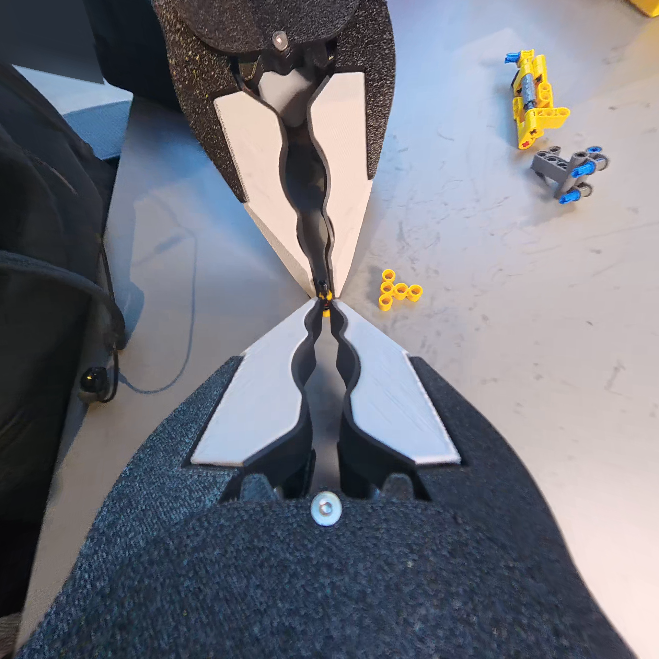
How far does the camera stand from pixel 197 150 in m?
0.218

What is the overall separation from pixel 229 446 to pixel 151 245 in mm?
188

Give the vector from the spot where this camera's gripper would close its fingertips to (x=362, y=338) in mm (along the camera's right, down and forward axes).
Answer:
(13, 18, -48)

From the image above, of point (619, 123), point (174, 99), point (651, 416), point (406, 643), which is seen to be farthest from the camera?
point (174, 99)

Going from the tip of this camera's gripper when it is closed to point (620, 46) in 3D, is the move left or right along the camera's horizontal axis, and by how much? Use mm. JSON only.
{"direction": "right", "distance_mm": 210}

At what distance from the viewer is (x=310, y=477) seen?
143 millimetres

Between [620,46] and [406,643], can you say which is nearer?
[406,643]

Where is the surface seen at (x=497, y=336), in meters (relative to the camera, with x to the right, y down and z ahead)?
(0.093, 0.004, 0.154)

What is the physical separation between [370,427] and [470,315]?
117 mm

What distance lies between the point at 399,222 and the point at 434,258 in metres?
0.034

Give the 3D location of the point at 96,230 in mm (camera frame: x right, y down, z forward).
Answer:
(-160, -68, 189)

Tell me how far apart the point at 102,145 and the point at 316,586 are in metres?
0.464

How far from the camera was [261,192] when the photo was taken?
0.132 m

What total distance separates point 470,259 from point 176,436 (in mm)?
173

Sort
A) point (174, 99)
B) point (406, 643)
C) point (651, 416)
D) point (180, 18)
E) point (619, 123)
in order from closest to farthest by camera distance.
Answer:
point (406, 643) → point (180, 18) → point (651, 416) → point (619, 123) → point (174, 99)

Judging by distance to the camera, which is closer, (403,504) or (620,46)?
(403,504)

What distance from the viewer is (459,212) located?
178 millimetres

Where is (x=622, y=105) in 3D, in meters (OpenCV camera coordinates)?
(0.197, -0.151, 0.186)

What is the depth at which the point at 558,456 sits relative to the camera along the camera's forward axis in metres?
0.134

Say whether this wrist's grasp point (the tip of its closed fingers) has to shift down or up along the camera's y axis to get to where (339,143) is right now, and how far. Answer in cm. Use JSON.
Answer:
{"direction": "up", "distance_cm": 7.1}

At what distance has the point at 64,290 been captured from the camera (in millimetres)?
155

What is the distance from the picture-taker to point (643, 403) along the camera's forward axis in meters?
0.137

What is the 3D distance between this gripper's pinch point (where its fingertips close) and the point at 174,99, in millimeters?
228

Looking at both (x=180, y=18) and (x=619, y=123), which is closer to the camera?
(x=180, y=18)

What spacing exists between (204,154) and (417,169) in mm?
163

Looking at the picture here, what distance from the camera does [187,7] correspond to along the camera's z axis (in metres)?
0.101

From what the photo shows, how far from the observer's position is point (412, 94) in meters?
0.210
